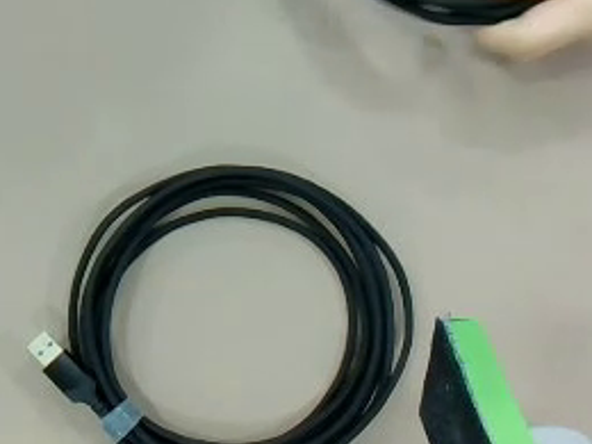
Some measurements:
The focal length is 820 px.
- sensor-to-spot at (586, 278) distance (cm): 42
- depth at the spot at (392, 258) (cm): 40
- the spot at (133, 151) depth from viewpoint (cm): 39
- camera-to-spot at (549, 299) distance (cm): 42
